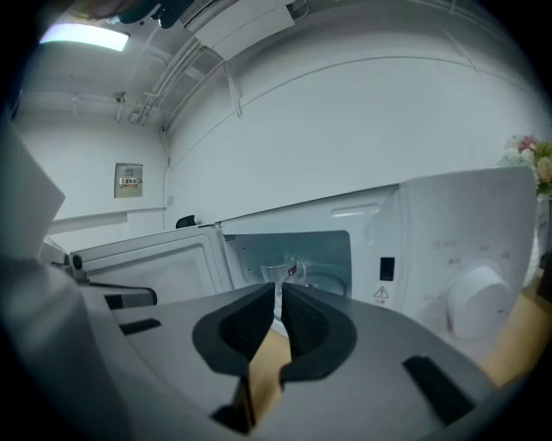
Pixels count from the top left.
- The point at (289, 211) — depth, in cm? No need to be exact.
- 15cm
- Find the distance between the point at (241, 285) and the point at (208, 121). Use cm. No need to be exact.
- 189cm
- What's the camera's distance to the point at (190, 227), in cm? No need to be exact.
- 25cm
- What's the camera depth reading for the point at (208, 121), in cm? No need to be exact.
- 129cm
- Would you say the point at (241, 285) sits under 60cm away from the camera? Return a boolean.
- true
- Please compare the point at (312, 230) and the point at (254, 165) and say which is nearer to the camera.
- the point at (312, 230)
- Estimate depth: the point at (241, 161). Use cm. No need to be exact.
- 110cm
